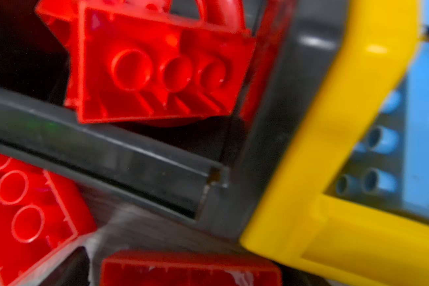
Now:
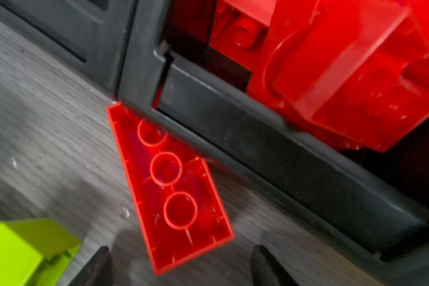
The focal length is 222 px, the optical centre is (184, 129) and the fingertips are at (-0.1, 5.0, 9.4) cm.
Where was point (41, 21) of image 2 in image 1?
out of view
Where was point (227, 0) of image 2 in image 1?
[47, 12]
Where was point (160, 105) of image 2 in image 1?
out of view
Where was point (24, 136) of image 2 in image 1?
out of view
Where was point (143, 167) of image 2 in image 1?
out of view
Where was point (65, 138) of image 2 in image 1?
out of view
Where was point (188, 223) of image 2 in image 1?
[36, 234]
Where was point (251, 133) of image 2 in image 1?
[55, 134]
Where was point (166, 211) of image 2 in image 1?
[14, 228]
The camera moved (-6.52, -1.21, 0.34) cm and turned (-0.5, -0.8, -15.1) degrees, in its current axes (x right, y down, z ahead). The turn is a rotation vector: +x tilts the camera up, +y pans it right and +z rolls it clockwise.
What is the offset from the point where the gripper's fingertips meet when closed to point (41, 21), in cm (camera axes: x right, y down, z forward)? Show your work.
In image 1: out of view, so can't triangulate
Depth by eye ≈ 9.4 cm
Right of the camera ≈ -6.1 cm
Down from the camera ≈ -4.3 cm
Offset = (right, down, depth) - fingertips = (-6.1, -4.3, 9.4) - (-0.1, 5.0, 9.4) = (-6.0, -9.3, 0.0) cm
Between the fingers? no
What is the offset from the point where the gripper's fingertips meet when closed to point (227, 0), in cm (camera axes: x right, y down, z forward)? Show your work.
In image 1: (47, 12)
Lens distortion: small
Corrected for the turn = (47, 12) rotated by (0.5, 0.8, 15.1) degrees = (86, -21)
Shift in x = 86 - 227 = -141 px
Pixels from centre = 86 - 184 = -98 px
Depth = (focal length × move right - pixels from centre × move ahead) / shift = (222 × (-6.52) - (-98) × 0.34) / (-141) = (-1447.44 - (-33.32)) / (-141) = -1414.12 / (-141) = 10.0 cm
Right of the camera ≈ 2.0 cm
Down from the camera ≈ -5.4 cm
Offset = (right, down, depth) - fingertips = (2.0, -5.4, 10.0) - (-0.1, 5.0, 9.4) = (2.1, -10.4, 0.6) cm
Between the fingers? no
